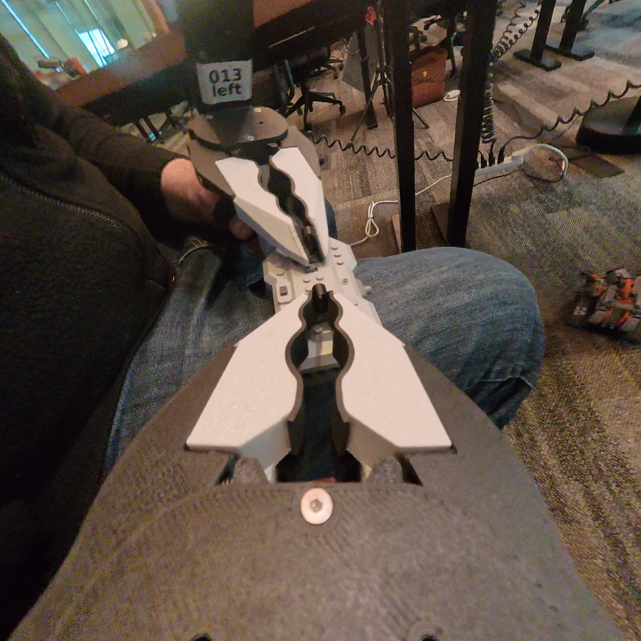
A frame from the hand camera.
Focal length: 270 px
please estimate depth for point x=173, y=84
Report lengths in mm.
Around 481 millimetres.

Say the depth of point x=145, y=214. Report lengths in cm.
Around 29.4 centimetres.

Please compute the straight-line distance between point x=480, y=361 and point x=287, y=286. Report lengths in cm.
Around 14.3 centimetres.

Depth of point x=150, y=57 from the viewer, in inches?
Around 16.8 inches.

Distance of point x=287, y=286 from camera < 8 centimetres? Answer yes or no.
No.

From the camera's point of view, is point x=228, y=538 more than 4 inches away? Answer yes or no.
No.

